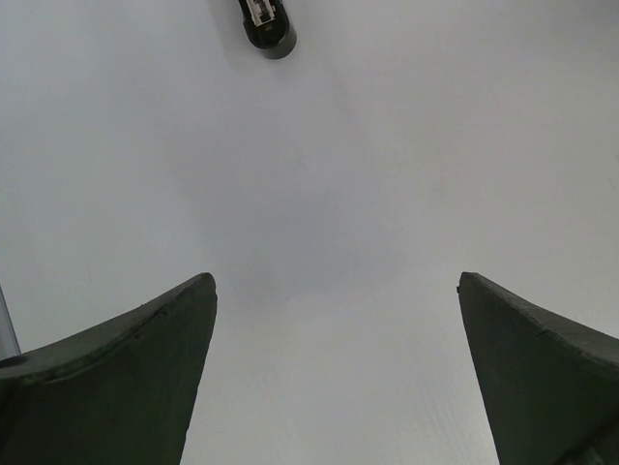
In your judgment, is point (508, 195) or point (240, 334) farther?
point (240, 334)

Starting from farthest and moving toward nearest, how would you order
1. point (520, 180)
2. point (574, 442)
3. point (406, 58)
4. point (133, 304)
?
point (133, 304) > point (406, 58) > point (520, 180) > point (574, 442)

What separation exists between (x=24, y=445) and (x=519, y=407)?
0.10 m

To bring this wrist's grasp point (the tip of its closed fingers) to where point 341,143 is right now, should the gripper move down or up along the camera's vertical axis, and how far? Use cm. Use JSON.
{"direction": "up", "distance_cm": 7.5}

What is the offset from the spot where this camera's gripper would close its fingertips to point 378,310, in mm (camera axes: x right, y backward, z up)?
(32, -102, -29)

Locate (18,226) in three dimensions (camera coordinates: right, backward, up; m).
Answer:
(-0.206, -0.312, 0.004)

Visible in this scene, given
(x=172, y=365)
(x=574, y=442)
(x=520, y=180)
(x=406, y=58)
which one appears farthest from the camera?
(x=406, y=58)

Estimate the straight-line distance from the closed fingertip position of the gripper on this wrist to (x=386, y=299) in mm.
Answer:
110

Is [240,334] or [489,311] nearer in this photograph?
[489,311]

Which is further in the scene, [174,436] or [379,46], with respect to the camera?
[379,46]

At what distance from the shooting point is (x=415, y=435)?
0.785ft

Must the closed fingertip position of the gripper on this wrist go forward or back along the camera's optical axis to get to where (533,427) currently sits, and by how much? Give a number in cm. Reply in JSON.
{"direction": "back", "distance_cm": 6.0}

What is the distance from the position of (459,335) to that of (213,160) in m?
0.19

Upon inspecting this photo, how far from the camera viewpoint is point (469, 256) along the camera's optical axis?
24.2 cm

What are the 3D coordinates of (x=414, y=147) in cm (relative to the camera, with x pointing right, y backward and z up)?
(6.5, -25.5, 5.3)

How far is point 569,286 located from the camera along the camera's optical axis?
0.747ft

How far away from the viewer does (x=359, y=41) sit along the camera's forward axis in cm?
27.0

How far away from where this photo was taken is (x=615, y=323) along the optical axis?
0.22m

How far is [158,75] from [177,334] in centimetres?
23.9

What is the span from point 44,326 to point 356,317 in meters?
0.22

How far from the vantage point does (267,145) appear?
0.908 feet

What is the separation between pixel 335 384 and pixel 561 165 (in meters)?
0.19

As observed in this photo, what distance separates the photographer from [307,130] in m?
0.27

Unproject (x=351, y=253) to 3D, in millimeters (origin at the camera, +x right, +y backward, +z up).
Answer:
(26, -258, -13)

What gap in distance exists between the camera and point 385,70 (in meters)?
0.26

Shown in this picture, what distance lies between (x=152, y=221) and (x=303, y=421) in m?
0.16

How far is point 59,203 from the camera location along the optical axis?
307mm
